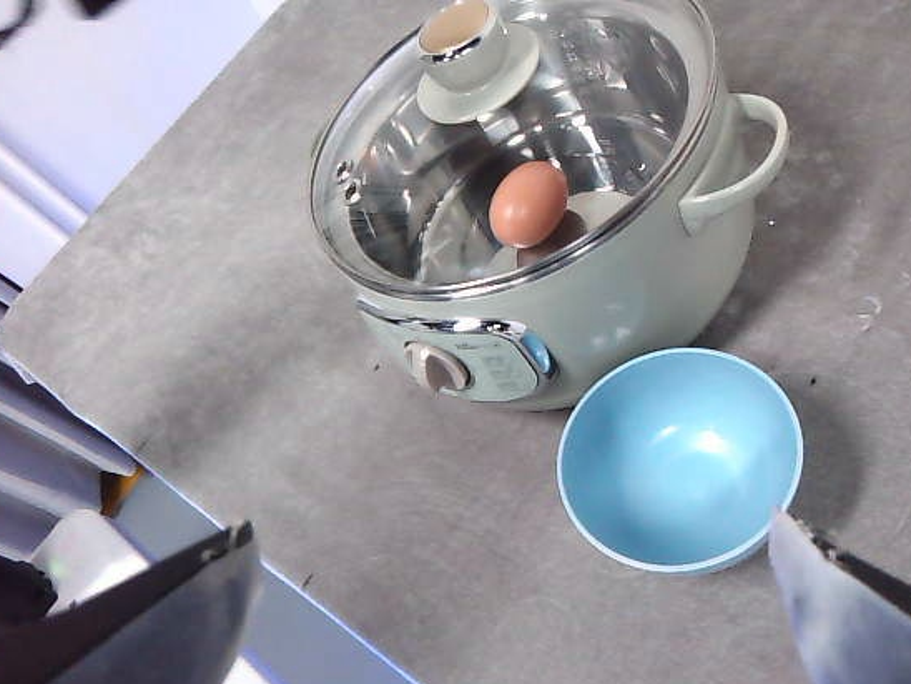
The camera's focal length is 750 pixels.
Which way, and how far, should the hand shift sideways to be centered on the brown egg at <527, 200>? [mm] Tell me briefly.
Maybe 3 mm right.
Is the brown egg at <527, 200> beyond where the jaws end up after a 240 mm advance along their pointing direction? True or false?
True
